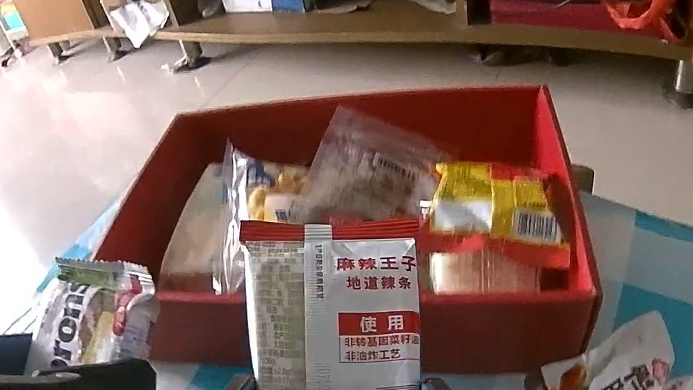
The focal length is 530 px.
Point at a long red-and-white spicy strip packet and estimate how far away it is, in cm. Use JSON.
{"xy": [332, 296], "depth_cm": 15.0}
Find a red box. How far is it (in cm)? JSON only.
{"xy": [470, 334], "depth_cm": 24.8}
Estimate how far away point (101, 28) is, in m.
1.321
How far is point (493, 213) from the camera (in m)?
0.252
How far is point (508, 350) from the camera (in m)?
0.254
